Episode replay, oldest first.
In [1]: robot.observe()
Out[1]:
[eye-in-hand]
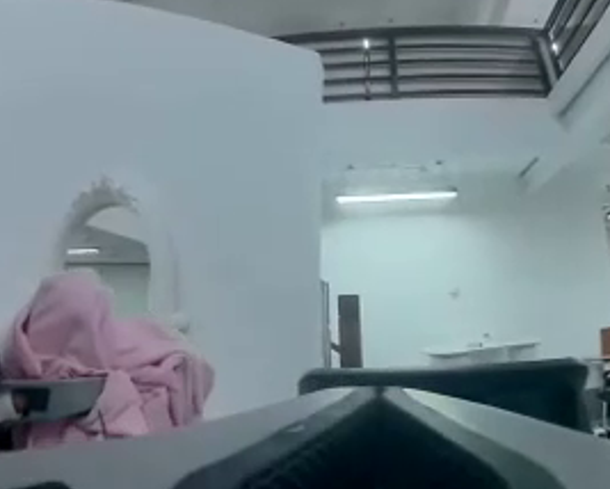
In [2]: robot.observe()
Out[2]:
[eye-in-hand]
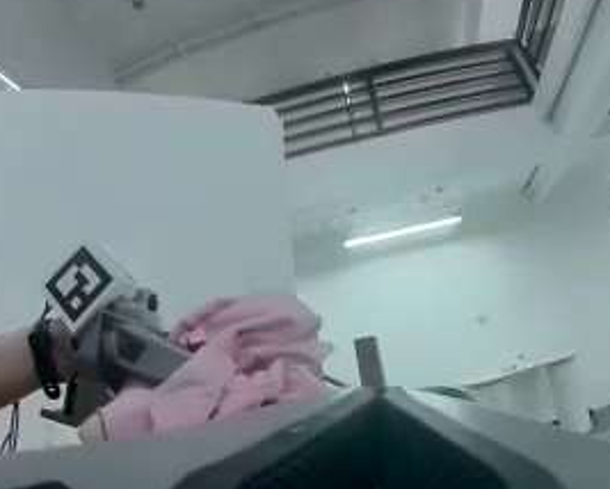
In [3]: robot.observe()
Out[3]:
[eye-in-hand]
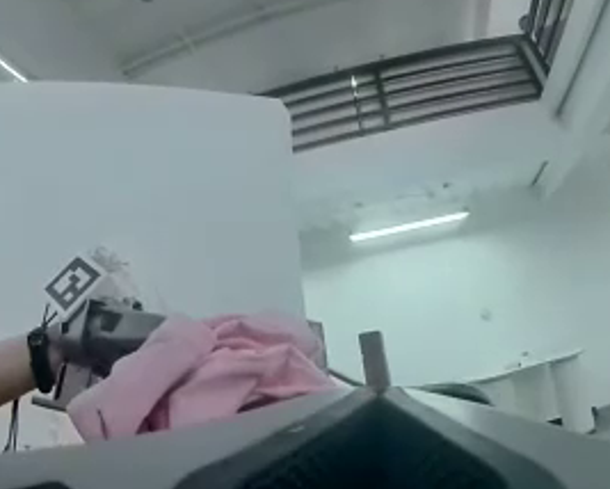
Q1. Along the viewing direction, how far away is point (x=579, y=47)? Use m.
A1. 1.57

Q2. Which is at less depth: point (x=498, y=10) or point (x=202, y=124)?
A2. point (x=202, y=124)

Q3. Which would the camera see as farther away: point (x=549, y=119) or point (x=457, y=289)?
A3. point (x=457, y=289)

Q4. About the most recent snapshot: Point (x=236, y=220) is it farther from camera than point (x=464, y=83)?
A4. No

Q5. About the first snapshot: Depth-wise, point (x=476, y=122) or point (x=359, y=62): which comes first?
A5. point (x=476, y=122)

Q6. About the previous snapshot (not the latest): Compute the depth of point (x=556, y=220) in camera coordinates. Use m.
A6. 3.17

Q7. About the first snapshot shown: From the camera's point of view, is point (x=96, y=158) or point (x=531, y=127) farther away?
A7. point (x=531, y=127)

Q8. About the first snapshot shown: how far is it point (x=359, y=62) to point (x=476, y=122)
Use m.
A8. 1.28

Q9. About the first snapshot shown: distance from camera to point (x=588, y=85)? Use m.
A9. 1.83

